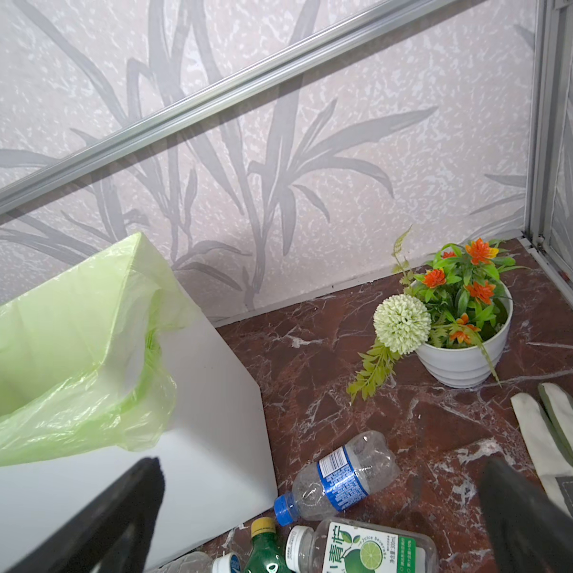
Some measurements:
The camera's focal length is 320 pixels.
Give the lateral move that would center the gripper on the green bottle. Report lengths in cm.
Left by 5.8cm
How far does the hand have to reach forward to get level with the green bottle (cm)?
Around 16.9cm
